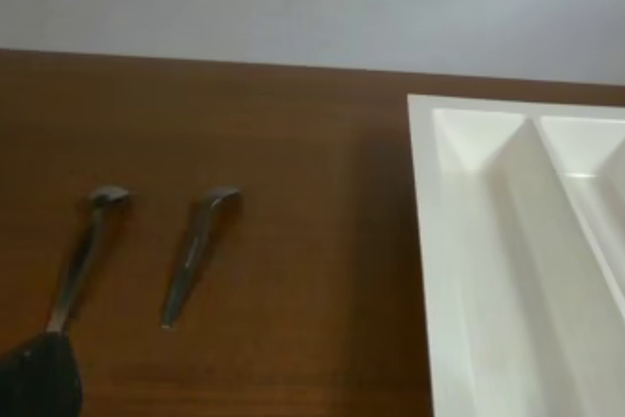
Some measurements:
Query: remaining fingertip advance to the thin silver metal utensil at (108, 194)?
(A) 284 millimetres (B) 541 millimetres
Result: A
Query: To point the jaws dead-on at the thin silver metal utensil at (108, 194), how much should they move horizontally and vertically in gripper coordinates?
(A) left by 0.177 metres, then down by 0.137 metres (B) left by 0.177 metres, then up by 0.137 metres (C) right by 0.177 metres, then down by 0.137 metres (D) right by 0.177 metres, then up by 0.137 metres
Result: A
